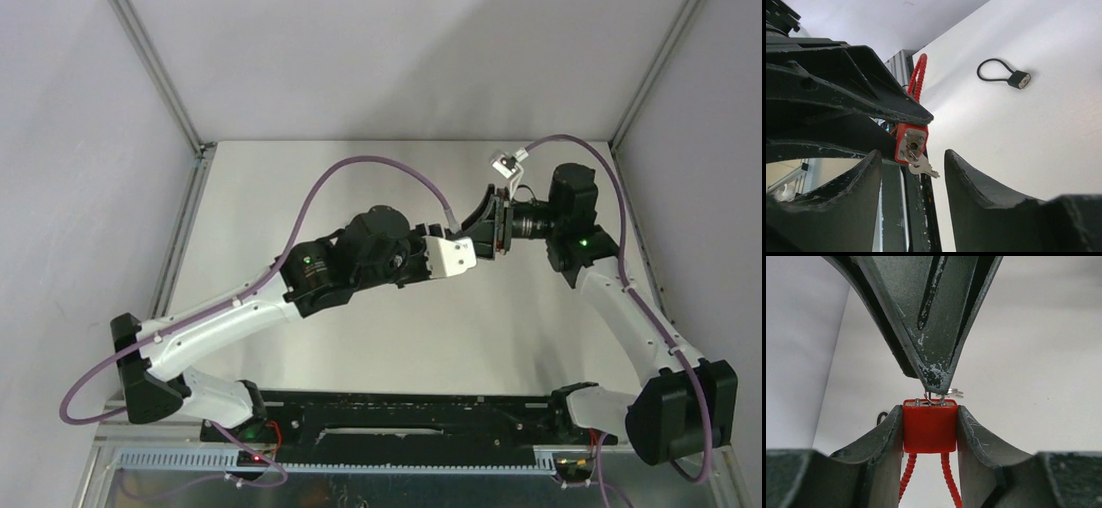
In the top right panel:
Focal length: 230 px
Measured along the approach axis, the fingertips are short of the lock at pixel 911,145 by 0.9 centimeters.
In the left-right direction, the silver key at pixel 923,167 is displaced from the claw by 0.8 centimeters to the right.
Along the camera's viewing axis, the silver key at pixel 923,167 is 16.8 centimeters out.
